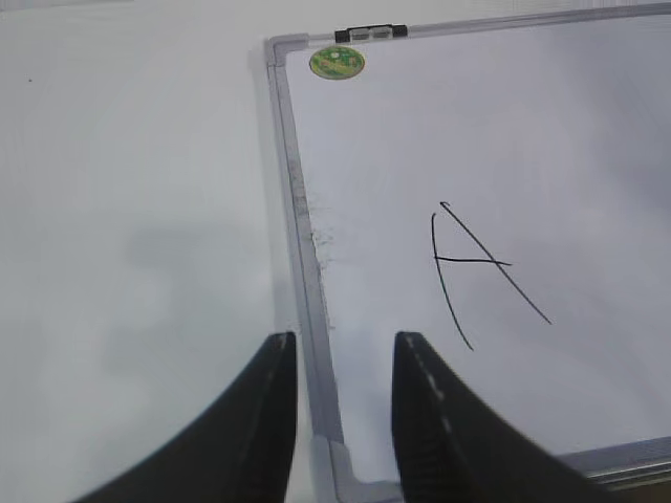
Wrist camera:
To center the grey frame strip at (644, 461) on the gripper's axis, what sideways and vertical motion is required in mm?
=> 164 right; 141 down
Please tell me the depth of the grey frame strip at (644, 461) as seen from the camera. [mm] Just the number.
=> 282
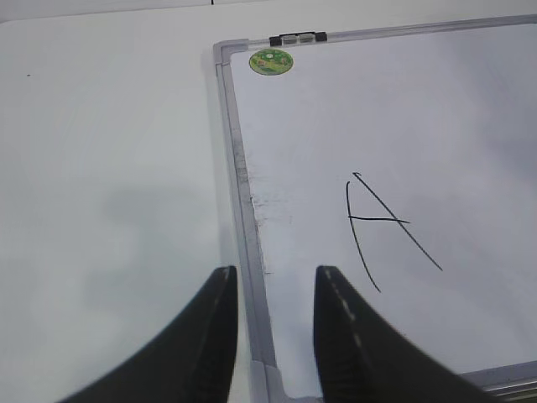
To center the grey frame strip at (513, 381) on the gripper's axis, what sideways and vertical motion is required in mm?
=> 162 right; 147 down
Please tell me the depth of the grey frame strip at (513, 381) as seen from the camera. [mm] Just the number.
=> 281
